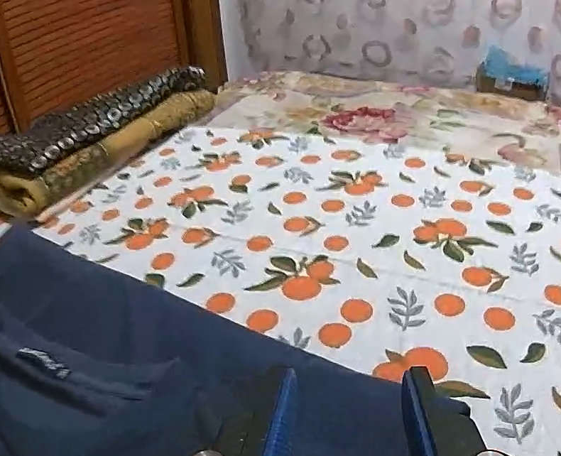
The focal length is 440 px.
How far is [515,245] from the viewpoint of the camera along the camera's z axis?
0.273m

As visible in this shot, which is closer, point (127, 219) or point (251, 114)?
point (127, 219)

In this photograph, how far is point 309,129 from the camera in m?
1.152

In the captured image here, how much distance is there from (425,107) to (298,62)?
45.26 inches

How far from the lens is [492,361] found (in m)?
0.202

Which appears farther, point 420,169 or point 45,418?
point 420,169

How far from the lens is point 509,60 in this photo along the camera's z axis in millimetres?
1701

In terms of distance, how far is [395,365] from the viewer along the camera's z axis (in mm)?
211

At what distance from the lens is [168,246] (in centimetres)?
32.9

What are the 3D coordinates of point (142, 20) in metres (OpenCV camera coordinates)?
(-0.439, -0.630, 1.198)

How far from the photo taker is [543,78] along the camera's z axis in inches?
61.94

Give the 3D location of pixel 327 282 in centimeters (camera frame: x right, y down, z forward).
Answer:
(2.9, 3.3, 27.0)

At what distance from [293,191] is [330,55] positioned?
1944 mm

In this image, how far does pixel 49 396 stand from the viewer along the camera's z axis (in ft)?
0.691

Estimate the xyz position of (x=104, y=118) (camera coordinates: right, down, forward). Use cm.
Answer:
(-20.1, -12.5, 46.1)

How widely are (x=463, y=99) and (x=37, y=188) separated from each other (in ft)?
4.017

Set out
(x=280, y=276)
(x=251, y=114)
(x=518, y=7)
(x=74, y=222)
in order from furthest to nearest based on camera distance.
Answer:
(x=518, y=7) → (x=251, y=114) → (x=74, y=222) → (x=280, y=276)

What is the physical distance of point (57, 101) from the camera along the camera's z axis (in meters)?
0.998

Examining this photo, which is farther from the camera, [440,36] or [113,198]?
[440,36]

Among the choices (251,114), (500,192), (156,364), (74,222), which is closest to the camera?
(156,364)

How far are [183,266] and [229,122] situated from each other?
0.966 meters

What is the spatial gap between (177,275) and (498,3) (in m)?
1.944

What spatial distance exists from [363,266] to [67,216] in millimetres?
294
